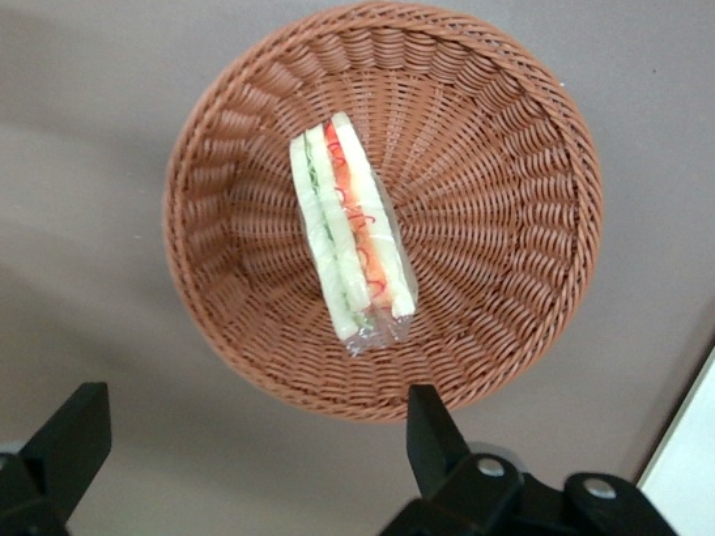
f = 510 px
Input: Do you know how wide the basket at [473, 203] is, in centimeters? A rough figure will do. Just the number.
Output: 29
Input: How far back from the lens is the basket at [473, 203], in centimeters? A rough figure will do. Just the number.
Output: 37
